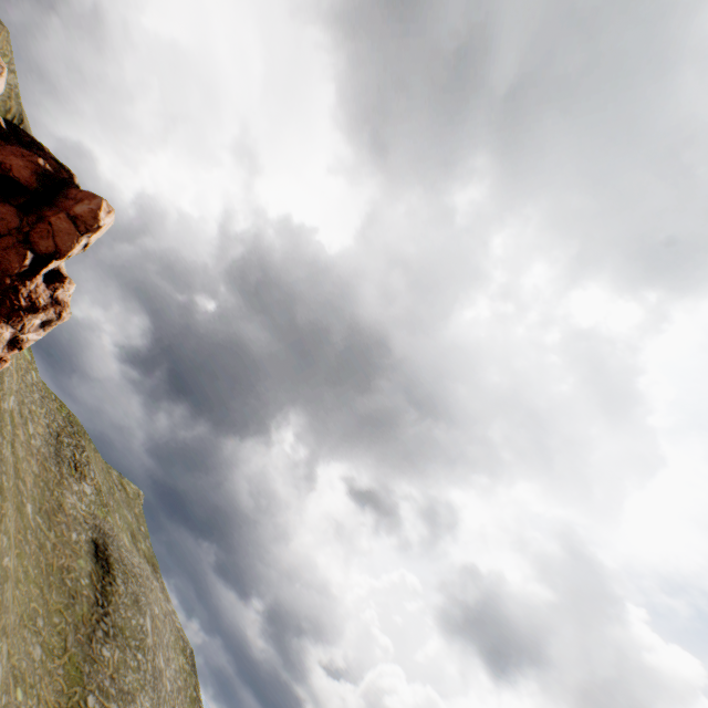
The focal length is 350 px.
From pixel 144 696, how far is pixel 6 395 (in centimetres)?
2369

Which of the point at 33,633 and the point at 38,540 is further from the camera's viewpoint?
the point at 38,540

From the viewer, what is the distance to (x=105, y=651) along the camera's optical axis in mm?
23969

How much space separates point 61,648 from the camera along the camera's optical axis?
68.9 ft

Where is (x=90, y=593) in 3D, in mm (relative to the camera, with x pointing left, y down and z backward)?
(19611, 17802, -26312)

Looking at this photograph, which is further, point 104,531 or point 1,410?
point 104,531

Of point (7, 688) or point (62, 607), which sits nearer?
point (7, 688)

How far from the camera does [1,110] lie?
19.7 m

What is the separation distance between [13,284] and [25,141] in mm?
9204

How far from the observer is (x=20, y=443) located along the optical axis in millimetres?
25766

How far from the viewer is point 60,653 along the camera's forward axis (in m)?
20.8

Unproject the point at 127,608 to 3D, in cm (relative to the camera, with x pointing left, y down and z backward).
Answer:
(1866, 2104, -2920)

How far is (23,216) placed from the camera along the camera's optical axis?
59.3 feet

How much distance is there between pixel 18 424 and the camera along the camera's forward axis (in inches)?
1039

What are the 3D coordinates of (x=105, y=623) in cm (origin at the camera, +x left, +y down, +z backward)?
(1805, 1958, -2573)

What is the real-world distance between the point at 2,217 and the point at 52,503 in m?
22.5

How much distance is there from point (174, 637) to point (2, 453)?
35817 millimetres

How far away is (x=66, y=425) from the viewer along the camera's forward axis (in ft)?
130

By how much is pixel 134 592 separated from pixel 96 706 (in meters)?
11.5

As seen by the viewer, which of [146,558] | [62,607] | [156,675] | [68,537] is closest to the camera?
[62,607]

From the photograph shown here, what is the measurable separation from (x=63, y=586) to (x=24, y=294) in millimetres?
19972

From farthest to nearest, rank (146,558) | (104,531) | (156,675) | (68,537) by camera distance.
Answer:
(146,558) → (104,531) → (156,675) → (68,537)

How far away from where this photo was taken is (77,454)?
124ft
